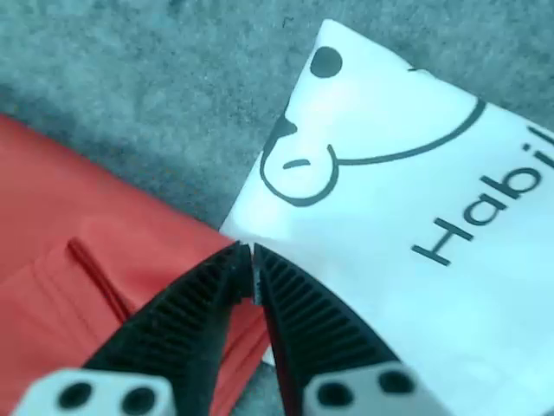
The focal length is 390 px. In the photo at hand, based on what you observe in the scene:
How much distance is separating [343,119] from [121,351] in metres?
0.10

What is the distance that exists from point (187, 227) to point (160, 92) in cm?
5.1

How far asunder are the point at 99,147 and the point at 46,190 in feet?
0.08

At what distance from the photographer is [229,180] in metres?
0.16

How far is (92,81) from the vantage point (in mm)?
143

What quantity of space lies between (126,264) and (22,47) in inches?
3.40

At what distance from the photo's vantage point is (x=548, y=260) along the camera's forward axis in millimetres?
153

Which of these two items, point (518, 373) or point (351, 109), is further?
point (518, 373)

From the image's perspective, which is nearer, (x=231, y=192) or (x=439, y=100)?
(x=439, y=100)

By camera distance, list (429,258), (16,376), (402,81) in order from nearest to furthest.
(402,81)
(429,258)
(16,376)

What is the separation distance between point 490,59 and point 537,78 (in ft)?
0.07

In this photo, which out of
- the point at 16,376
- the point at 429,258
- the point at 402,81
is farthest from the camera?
the point at 16,376

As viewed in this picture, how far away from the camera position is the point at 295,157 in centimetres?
13.8

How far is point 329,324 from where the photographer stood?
0.315 ft

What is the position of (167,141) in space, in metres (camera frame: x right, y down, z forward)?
(-0.040, -0.024, 0.152)

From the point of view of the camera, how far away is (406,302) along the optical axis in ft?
0.52

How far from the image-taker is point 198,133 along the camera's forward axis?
0.15 m

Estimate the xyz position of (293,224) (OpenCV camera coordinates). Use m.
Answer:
(0.008, 0.008, 0.148)

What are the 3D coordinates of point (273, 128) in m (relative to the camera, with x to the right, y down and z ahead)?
(0.000, -0.027, 0.140)

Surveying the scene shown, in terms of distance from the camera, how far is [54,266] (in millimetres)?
158

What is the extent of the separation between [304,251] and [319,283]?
0.04m

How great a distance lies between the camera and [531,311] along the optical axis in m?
0.16

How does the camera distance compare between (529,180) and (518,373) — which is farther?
(518,373)
